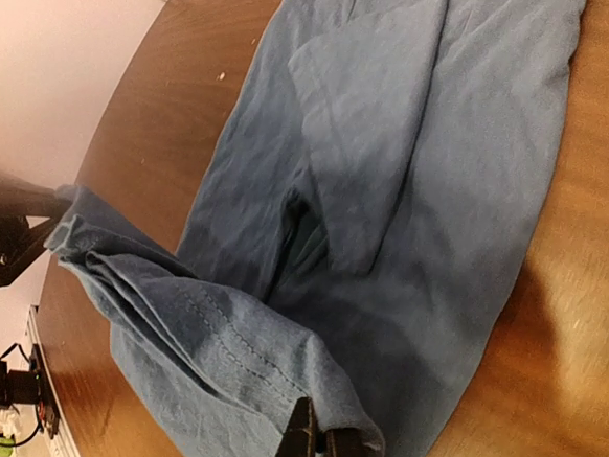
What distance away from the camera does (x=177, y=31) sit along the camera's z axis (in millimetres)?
451

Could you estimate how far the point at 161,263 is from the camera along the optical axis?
0.18 meters

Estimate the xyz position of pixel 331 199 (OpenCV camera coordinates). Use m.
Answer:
(0.015, -0.016, 0.193)

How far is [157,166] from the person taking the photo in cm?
35.8

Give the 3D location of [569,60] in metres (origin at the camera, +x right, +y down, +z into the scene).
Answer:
(0.147, -0.094, 0.143)

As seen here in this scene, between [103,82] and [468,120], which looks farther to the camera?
[103,82]

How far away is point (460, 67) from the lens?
6.69 inches

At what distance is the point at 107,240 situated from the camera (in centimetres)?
16.8

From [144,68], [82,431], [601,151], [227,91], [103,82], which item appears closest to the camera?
[601,151]

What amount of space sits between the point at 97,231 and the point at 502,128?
216mm

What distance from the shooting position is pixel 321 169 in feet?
0.66

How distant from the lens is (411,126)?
17.6 centimetres

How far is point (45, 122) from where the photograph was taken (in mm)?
518

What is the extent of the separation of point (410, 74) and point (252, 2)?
263mm

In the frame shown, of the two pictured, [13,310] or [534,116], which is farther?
[13,310]

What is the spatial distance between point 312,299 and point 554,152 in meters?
0.15

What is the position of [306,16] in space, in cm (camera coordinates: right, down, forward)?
(0.0, -17.7, 26.0)

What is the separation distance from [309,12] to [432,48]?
13.1 cm

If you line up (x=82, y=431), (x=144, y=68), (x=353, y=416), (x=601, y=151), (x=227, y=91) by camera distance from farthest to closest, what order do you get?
(x=144, y=68)
(x=82, y=431)
(x=227, y=91)
(x=601, y=151)
(x=353, y=416)

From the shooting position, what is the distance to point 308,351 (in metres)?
0.12

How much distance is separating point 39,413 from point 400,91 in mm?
715

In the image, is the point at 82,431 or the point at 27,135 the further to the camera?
the point at 27,135

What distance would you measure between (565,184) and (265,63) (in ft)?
0.78
